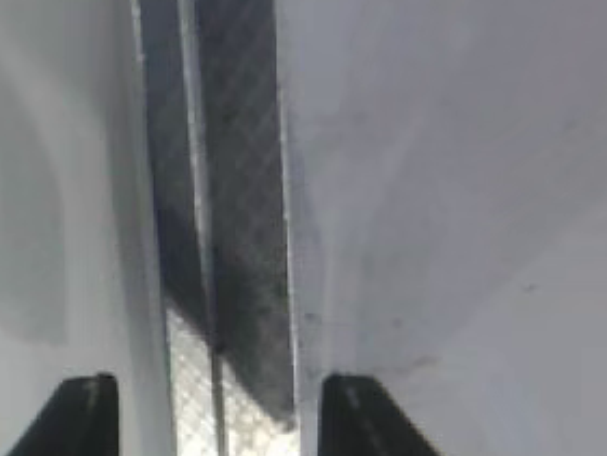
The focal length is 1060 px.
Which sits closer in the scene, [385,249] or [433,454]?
[433,454]

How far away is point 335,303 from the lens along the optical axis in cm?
13.5

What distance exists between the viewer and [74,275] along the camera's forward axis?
126 millimetres

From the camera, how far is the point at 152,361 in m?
0.133

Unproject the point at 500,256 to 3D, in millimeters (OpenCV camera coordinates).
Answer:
(25, 3, 139)

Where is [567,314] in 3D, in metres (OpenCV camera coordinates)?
(0.034, 0.011, 0.145)

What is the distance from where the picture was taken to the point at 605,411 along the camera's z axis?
0.152m

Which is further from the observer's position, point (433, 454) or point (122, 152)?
point (122, 152)

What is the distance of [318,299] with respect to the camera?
0.134 m

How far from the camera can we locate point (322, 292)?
0.438 feet

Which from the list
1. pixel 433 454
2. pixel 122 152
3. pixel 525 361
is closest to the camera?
pixel 433 454

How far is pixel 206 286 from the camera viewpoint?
0.129 m

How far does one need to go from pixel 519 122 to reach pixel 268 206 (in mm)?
32

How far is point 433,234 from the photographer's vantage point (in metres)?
0.135

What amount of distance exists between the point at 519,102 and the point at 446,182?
0.013 meters

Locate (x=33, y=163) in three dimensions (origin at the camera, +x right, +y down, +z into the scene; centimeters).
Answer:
(-3.1, -0.7, 11.9)

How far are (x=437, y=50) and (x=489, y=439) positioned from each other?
2.17 inches

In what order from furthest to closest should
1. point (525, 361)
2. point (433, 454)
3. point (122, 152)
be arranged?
point (525, 361) > point (122, 152) > point (433, 454)

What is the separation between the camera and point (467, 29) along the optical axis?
126 millimetres

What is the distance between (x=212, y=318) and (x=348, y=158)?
0.026 metres

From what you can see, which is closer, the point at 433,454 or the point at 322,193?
the point at 433,454

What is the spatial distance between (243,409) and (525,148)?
4.8 cm

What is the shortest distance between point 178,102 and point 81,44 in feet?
0.042
